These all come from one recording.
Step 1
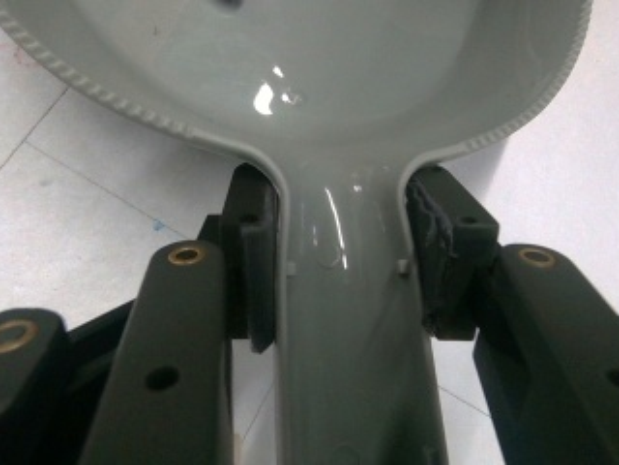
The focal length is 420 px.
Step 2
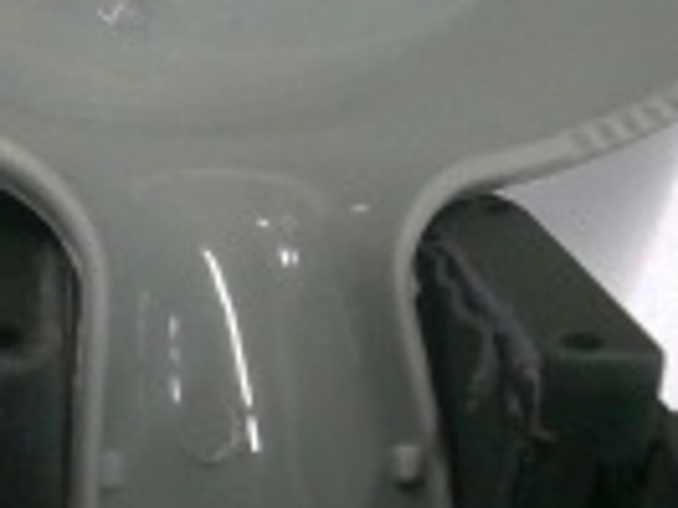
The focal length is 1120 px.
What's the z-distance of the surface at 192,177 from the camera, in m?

It's 0.102 m away.

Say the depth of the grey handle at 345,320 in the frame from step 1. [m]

It's about 0.086 m away.

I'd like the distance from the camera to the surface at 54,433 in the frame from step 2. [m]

The camera is 0.078 m from the surface at 54,433 in the frame from step 2.

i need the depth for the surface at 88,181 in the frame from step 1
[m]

It's about 0.116 m away.

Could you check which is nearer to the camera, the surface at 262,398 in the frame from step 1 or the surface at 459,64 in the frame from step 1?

Going with the surface at 262,398 in the frame from step 1.

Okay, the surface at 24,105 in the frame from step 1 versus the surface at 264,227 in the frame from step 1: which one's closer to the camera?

The nearer one is the surface at 264,227 in the frame from step 1.

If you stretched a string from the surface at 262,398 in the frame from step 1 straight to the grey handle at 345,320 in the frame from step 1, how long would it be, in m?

0.044 m

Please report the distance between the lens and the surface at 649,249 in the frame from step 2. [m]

I'd say 0.152 m.

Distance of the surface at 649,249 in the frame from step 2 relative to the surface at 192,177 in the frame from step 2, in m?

Roughly 0.073 m.

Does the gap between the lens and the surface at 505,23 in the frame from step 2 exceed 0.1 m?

Yes

